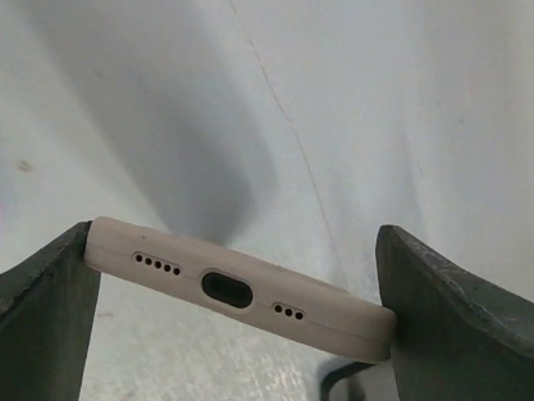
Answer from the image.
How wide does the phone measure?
0.5 in

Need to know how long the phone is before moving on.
2.8 in

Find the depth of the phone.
4.6 in

